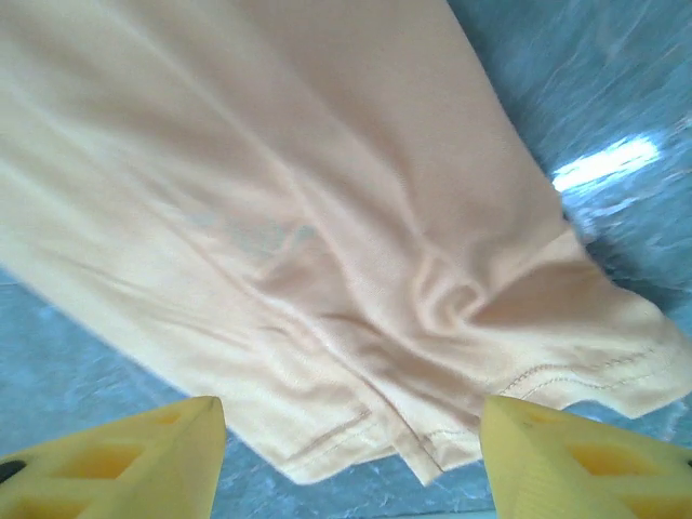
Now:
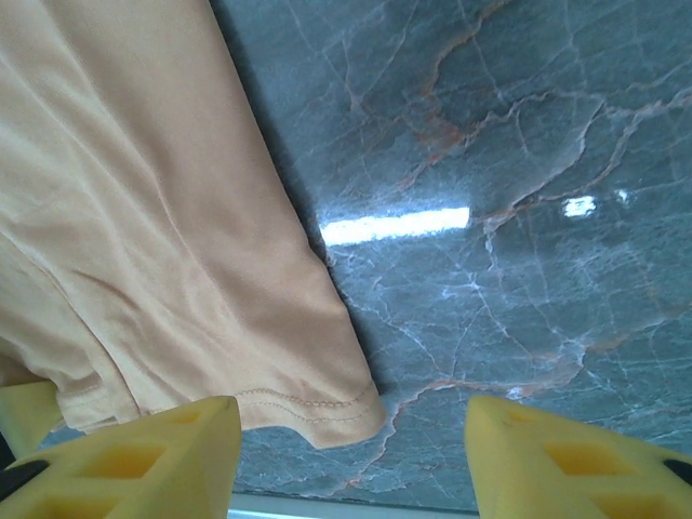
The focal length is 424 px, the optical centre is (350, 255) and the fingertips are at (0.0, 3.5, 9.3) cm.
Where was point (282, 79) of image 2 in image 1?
[522, 55]
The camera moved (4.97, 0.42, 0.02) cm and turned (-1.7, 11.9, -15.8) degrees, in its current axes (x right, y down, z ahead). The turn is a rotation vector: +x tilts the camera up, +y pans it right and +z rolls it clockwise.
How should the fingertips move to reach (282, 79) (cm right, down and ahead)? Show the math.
Match in image 1: (522, 55)
Lens distortion: small
With the camera's turn undone = (522, 55) rotated by (1.7, -11.9, 15.8) degrees = (474, 94)
Shift in x = 474 - 282 = 192 px
Pixels from centre = 474 - 350 = 124 px
Depth = (focal length * move right - pixels from centre * move ahead) / shift = (424 * 4.97 - 124 * 0.02) / 192 = (2107.28 - 2.48) / 192 = 2104.8 / 192 = 11.0 cm
Right of the camera = (x - centre x) * depth / focal length = (282 - 350) * 11.0 / 424 = -1.8 cm
Down from the camera = (y - centre y) * depth / focal length = (79 - 255) * 11.0 / 424 = -4.6 cm
Offset = (right, down, depth) - fingertips = (-1.8, -4.6, 11.0) - (0.0, 3.5, 9.3) = (-1.8, -8.1, 1.7) cm
Between the fingers? no
